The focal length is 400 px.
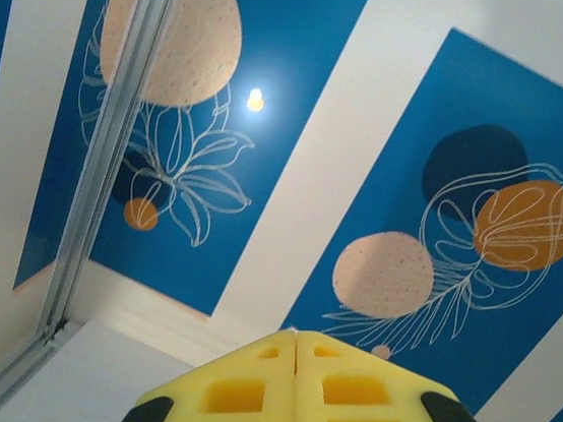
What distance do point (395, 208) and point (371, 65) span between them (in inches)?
8.88

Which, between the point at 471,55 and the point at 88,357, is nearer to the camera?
the point at 471,55

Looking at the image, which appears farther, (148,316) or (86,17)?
(148,316)

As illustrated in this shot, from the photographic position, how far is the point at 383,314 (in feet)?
2.322

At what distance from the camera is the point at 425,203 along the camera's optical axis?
0.634m

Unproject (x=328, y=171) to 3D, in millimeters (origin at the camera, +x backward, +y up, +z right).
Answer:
(-634, 63, 75)

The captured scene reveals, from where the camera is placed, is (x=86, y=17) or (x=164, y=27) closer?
(x=86, y=17)

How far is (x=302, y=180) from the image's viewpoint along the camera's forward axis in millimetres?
643

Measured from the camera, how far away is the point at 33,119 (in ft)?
1.510

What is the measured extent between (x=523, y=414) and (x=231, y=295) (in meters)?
0.597

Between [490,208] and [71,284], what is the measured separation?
739mm

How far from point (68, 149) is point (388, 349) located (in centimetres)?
62.4

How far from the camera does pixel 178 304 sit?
747 mm

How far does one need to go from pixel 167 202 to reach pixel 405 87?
425 millimetres

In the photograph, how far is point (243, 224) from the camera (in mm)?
680

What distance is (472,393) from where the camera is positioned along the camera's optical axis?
2.433ft

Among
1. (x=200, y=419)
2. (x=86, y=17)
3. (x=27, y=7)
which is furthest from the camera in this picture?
(x=86, y=17)

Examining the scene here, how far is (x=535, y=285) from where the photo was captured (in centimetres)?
65.8

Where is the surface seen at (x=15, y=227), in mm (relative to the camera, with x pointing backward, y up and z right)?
(-531, -21, -350)

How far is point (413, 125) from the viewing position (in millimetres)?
596

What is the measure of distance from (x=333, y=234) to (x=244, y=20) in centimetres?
35.7

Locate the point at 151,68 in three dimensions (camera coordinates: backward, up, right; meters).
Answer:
(-0.610, 0.218, -0.198)

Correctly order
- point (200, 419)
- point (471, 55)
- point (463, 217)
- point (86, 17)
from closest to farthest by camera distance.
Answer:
point (200, 419), point (86, 17), point (471, 55), point (463, 217)
